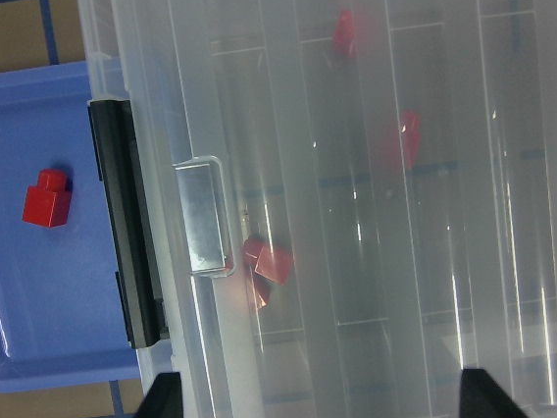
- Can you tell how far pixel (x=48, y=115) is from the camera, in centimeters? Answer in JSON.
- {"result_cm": 48.2}
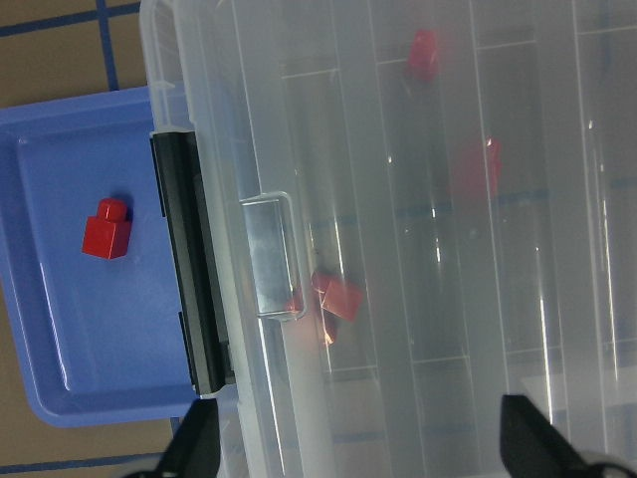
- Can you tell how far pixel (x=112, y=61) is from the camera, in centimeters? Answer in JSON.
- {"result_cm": 45.9}
